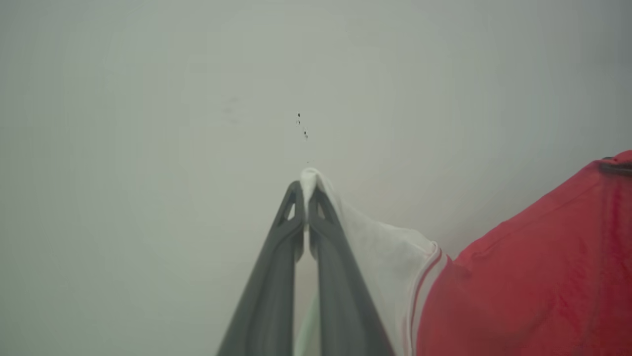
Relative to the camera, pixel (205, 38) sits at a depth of 35.7 cm.
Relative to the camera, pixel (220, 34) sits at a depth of 36.2 cm.
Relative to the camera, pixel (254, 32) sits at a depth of 37.1 cm.
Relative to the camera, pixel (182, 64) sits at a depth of 35.1 cm.
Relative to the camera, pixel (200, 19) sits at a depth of 36.1 cm.
